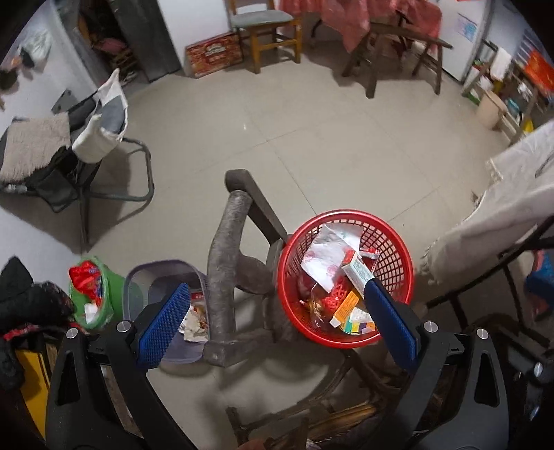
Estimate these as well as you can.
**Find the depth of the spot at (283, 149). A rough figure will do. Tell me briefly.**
Estimated at 94 centimeters.

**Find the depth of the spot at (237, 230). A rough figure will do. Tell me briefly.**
Estimated at 27 centimeters.

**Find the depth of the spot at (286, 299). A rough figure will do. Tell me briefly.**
Estimated at 28 centimeters.

